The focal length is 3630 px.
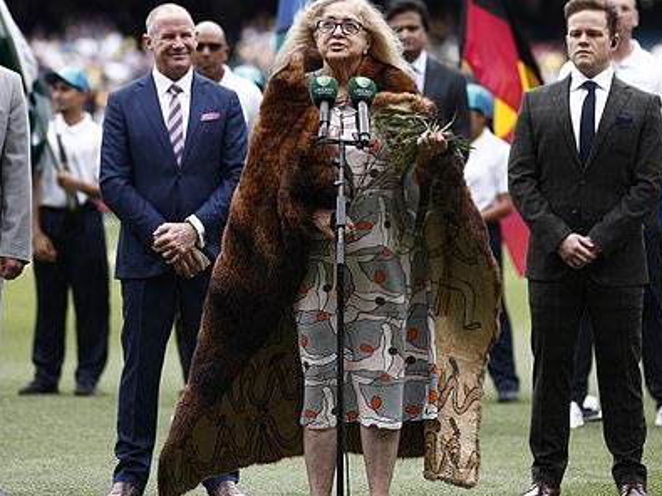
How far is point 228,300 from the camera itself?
47.6 ft

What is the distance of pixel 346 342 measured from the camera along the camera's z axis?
14.0 m

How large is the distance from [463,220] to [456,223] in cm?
9

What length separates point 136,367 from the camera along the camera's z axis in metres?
16.4

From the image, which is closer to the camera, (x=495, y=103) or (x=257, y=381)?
(x=257, y=381)

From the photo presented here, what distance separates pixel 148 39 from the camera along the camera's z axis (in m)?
16.8

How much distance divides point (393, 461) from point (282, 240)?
960 millimetres

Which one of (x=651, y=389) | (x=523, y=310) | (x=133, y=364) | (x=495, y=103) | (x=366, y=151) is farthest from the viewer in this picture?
(x=523, y=310)

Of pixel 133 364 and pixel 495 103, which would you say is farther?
pixel 495 103

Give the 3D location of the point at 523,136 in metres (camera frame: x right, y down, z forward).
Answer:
(0.89, -0.51, 16.68)

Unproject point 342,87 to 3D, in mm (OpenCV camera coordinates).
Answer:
(45, -620, 14066)

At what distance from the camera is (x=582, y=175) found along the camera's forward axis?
1641cm

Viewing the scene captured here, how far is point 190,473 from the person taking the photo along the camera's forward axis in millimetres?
14834

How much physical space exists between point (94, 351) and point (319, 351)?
12513 millimetres

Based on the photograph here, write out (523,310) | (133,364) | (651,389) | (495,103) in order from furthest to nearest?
1. (523,310)
2. (495,103)
3. (651,389)
4. (133,364)

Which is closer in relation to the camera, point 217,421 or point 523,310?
point 217,421

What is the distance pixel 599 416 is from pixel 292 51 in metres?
9.29

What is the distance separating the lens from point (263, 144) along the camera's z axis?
1413cm

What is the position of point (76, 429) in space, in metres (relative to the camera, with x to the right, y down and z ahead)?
(-1.53, 1.09, 21.84)

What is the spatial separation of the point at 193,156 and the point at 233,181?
238 mm

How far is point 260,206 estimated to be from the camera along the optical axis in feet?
46.6

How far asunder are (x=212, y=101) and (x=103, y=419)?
6.50m

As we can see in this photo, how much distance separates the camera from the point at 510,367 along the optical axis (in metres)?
25.6
